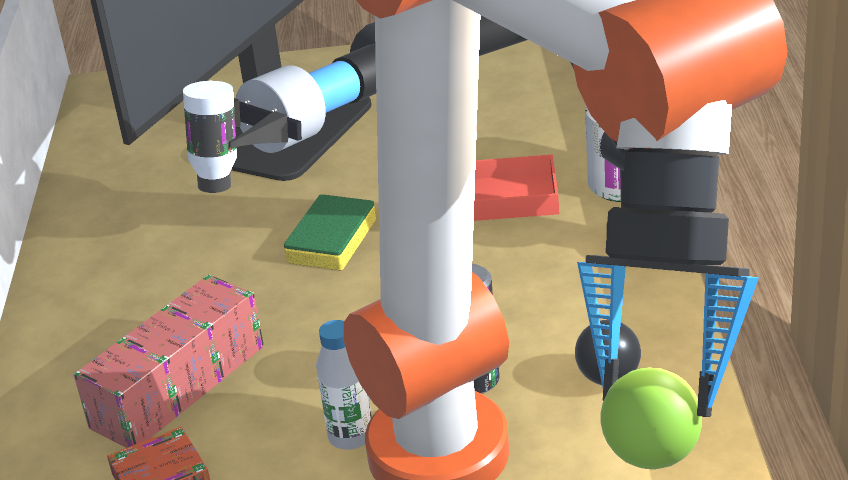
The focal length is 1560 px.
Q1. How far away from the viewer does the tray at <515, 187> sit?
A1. Roughly 1.90 m from the viewpoint.

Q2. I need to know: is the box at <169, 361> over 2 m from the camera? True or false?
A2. false

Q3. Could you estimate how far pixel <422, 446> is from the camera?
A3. Its depth is about 1.46 m.

